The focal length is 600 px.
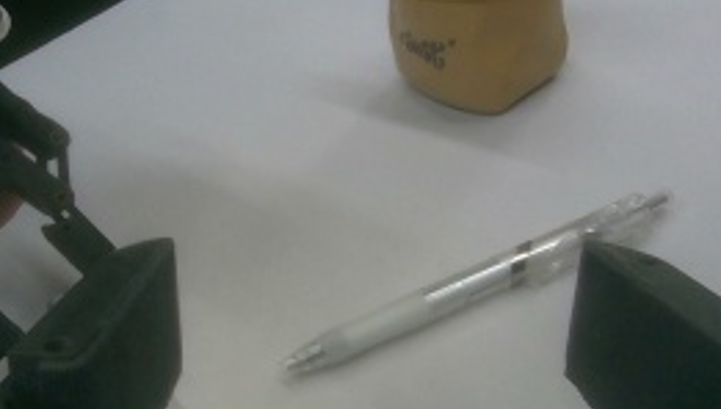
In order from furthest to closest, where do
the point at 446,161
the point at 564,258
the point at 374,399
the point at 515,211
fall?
the point at 446,161
the point at 515,211
the point at 564,258
the point at 374,399

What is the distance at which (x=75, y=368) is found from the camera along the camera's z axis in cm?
6.2

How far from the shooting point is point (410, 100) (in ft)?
1.043

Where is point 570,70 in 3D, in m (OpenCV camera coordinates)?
(0.103, -0.066, 0.308)

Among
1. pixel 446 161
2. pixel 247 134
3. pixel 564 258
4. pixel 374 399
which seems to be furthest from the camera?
pixel 247 134

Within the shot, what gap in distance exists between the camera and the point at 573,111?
28.2 cm

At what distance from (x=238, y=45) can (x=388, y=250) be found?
24.1 centimetres

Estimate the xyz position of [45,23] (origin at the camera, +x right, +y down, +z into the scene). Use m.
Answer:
(-0.488, -0.280, 0.909)

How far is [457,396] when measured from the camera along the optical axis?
0.608ft

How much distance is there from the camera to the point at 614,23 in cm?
33.3

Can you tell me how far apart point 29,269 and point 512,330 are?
0.225m

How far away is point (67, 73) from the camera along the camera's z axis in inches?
17.73

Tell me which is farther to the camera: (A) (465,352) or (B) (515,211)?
(B) (515,211)

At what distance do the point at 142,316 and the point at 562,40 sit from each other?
0.850ft

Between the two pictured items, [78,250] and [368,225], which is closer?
[78,250]

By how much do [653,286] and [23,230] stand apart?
308 mm

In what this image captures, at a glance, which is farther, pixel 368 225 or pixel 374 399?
pixel 368 225

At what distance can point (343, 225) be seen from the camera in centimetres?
25.6

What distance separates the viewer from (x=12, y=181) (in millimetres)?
209

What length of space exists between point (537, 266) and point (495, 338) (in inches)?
1.20

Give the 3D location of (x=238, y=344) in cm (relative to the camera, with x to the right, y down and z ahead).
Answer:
(-4.5, 5.2, 21.9)

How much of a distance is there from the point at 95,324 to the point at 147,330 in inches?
0.48

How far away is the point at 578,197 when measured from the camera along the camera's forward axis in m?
0.240
